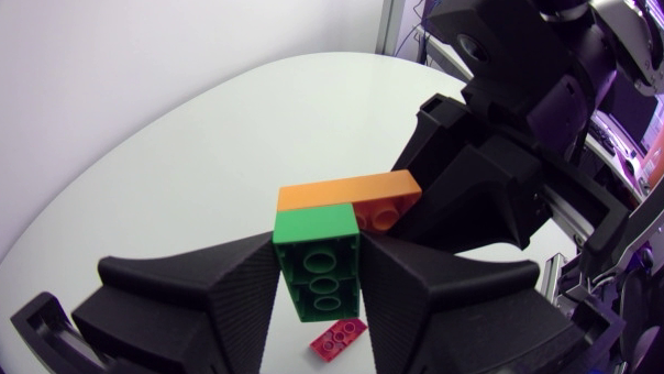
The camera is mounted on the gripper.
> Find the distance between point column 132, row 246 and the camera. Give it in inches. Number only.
11.7
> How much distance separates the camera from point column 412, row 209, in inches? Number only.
4.2
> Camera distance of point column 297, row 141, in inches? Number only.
18.5
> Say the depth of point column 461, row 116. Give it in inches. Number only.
4.6
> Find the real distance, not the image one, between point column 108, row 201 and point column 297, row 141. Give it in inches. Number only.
15.9
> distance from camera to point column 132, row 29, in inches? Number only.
12.3
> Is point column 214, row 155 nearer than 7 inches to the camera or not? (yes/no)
No.
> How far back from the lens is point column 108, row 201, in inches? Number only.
13.2
